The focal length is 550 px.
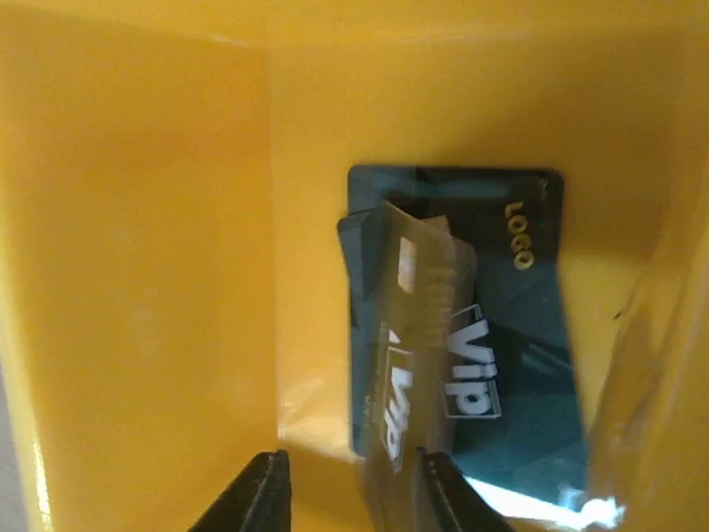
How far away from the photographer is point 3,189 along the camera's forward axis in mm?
91

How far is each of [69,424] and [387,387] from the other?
0.067m

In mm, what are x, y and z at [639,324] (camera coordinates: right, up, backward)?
(61, -13, -116)

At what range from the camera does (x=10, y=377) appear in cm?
10.1

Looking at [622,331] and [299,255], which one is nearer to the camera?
[622,331]

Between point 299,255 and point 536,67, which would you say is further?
point 299,255

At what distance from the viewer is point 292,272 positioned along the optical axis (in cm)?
15.8

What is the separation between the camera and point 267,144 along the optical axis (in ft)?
0.491

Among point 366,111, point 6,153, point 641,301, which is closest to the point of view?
point 6,153

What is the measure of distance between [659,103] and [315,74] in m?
0.079

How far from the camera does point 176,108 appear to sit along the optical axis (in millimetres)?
119

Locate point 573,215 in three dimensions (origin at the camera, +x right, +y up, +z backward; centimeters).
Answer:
(4.8, 1.1, -11.9)

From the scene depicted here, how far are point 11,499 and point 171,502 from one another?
21.2cm

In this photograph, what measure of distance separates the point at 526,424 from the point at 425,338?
37 millimetres

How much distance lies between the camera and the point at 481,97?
124 millimetres

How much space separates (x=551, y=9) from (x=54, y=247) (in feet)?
0.351

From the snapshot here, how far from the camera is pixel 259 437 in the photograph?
16.6 cm

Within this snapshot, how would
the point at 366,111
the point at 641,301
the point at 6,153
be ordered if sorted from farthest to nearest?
the point at 366,111
the point at 641,301
the point at 6,153

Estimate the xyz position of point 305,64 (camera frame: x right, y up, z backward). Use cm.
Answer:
(-1.3, 5.2, -14.1)

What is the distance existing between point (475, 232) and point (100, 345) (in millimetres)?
87

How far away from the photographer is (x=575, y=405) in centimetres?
12.7

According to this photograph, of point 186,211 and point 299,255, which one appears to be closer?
point 186,211

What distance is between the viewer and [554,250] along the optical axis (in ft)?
0.400
